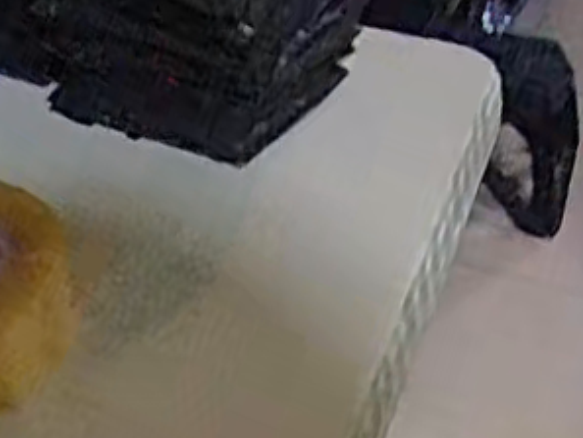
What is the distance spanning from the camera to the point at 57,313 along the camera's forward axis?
0.54 metres

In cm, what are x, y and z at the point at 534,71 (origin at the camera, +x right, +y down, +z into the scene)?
(41.7, -25.3, 199.4)

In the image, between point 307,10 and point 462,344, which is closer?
point 307,10

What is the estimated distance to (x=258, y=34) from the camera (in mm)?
639

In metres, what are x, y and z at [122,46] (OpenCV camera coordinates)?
(-0.100, -0.102, 0.675)

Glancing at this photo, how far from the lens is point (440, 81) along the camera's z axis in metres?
0.80

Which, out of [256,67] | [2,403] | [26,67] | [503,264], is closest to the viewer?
[2,403]

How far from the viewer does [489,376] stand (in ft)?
6.00

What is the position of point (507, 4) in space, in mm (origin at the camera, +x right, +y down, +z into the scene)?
(409, -407, 2204)

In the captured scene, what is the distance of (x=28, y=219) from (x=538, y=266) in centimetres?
136.4

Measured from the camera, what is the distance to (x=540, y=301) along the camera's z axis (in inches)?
70.92

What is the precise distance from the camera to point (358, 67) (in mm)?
799

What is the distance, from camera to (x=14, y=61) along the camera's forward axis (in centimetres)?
73.6

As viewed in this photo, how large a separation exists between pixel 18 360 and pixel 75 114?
0.26 m

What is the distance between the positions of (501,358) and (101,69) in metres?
1.25

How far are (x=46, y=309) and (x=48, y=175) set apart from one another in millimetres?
220

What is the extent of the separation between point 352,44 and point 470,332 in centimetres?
111.7

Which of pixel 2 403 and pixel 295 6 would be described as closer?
pixel 2 403

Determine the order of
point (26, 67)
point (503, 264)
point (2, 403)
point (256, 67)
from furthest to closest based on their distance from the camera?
point (503, 264), point (26, 67), point (256, 67), point (2, 403)

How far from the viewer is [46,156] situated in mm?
734

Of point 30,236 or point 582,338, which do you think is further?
point 582,338

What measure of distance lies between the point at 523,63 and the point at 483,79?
123.4 cm

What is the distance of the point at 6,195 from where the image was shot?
0.56 meters
